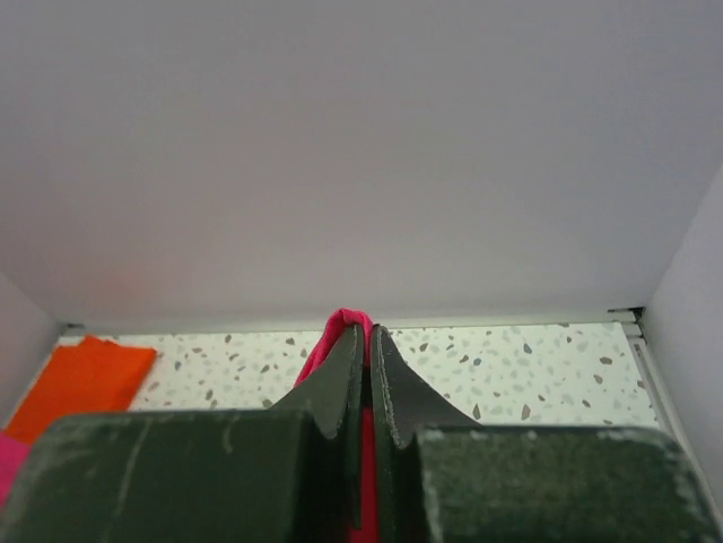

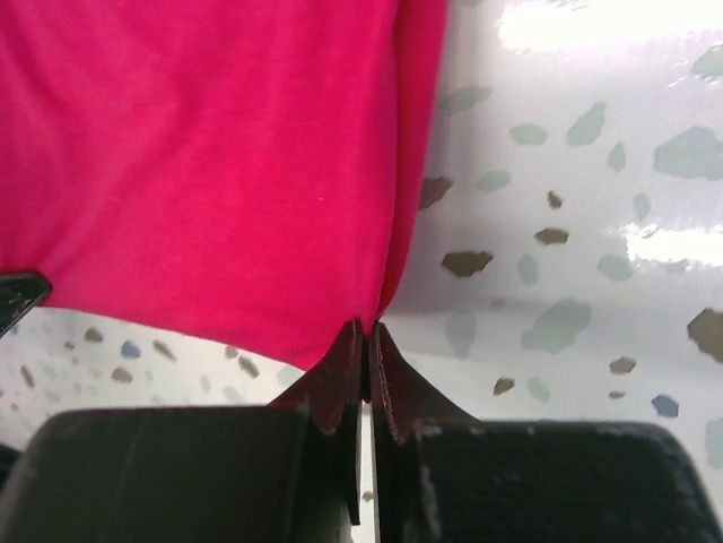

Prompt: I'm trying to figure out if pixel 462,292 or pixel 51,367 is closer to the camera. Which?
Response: Pixel 462,292.

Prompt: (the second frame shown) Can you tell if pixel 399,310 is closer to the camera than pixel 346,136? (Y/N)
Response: N.

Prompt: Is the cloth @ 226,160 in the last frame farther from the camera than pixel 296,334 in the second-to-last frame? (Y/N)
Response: N.

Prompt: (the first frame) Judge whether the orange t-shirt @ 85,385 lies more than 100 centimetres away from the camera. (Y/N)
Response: N.

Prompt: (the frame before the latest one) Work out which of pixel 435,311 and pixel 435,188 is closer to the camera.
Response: Pixel 435,188.

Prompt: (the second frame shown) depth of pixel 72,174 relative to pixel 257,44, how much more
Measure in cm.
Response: About 4.8 centimetres.

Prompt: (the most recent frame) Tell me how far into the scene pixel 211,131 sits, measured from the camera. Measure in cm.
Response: About 17.8 centimetres.

